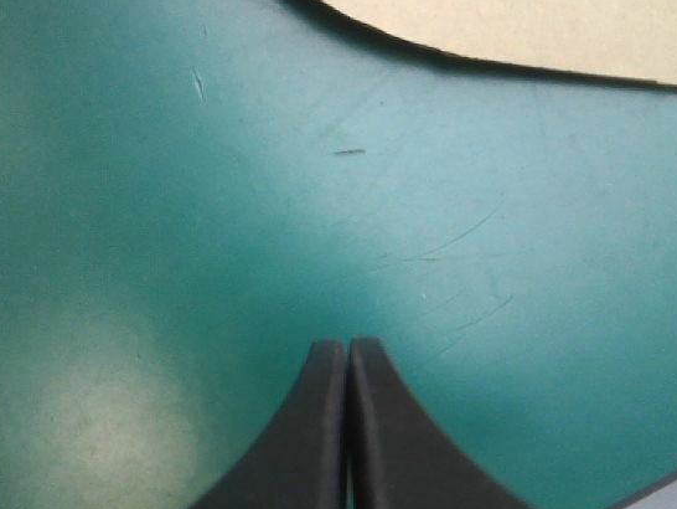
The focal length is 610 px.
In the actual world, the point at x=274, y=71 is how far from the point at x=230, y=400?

About 0.101 m

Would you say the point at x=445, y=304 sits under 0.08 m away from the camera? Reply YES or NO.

NO

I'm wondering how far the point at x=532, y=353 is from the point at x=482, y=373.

About 0.016 m

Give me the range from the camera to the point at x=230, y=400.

About 0.186 m

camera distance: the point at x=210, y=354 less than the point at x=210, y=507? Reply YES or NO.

NO

